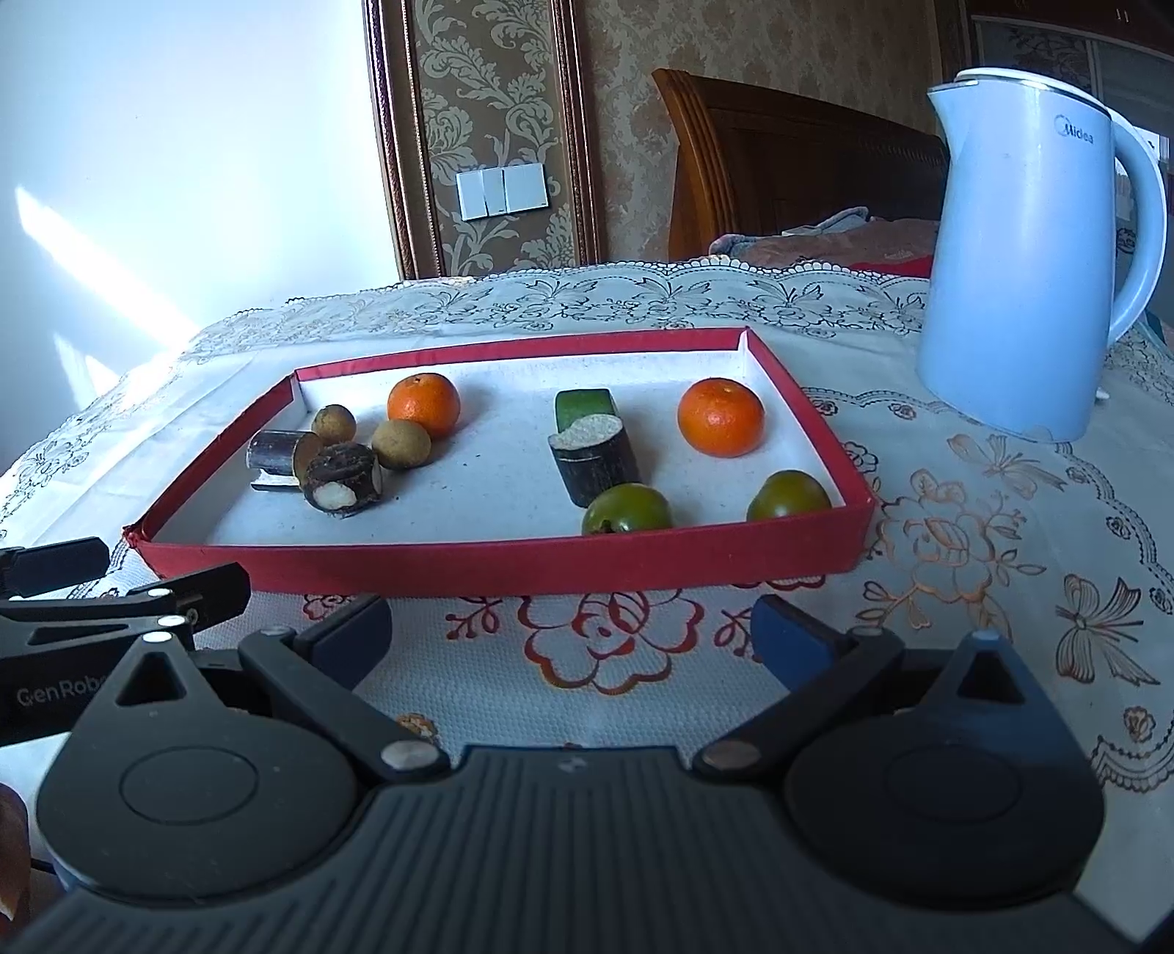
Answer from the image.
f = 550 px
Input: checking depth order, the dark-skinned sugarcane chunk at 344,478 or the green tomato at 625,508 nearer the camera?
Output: the green tomato
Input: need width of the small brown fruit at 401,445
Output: roughly 1.3 inches
